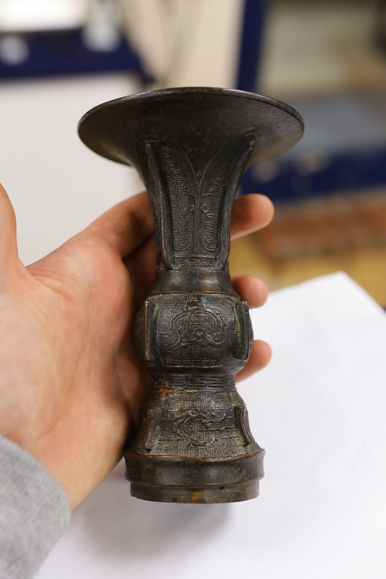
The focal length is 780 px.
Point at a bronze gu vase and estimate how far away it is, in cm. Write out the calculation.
Pixel: (191, 282)
Opposite edges: (191, 88), (194, 502)
Apparent size = √((194 - 191)² + (502 - 88)²) = 414 px
Actual size ≈ 17.0 cm
Depth = focal length × actual size / apparent size = 780 × 17.0 / 414 = 32.0 cm
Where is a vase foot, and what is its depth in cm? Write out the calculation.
Pixel: (195, 493)
Opposite edges: (130, 493), (257, 492)
Apparent size = √((257 - 130)² + (493 - 492)²) = 127 px
Actual size ≈ 5.0 cm
Depth = focal length × actual size / apparent size = 780 × 5.0 / 127 = 30.7 cm
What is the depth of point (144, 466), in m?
0.309
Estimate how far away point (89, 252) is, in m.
0.356
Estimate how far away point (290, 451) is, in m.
0.381
